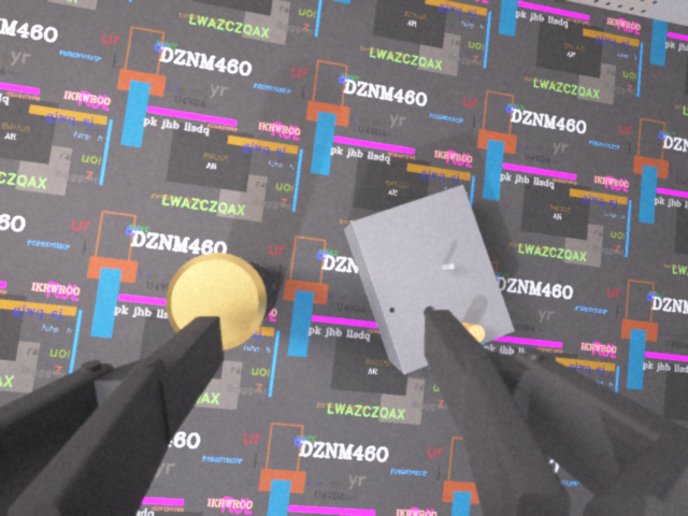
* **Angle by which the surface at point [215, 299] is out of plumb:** 90 deg
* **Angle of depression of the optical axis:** 83 deg
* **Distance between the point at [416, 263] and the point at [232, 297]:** 153 mm
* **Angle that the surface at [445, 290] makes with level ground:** 0 deg
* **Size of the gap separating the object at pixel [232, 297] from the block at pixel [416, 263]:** 72 mm
